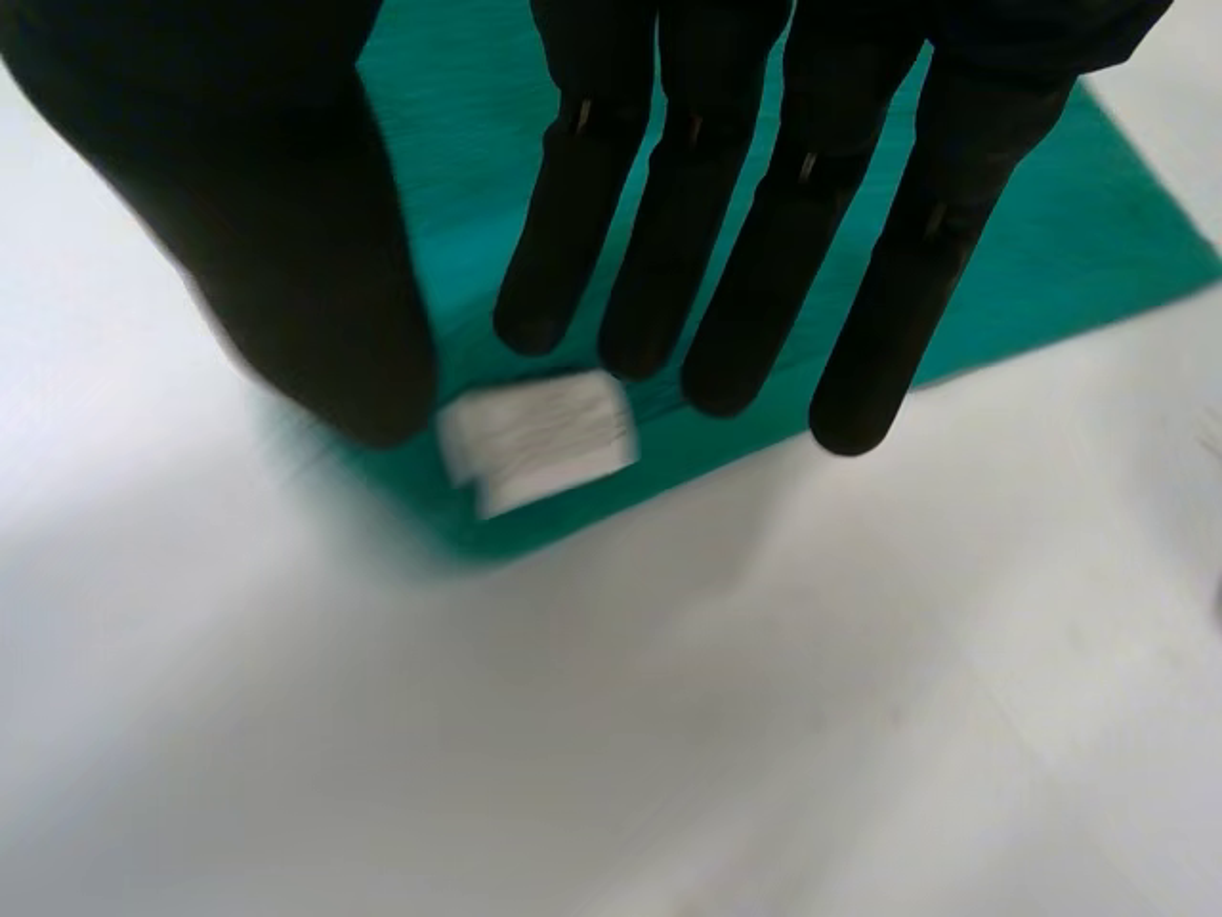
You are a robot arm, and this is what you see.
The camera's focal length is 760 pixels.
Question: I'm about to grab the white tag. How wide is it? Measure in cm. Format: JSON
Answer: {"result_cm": 3.0}

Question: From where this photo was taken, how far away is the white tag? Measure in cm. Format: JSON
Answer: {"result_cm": 18.8}

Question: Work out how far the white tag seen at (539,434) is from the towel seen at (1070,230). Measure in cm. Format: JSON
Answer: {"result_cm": 24.7}

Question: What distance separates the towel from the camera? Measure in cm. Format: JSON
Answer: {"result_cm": 29.9}

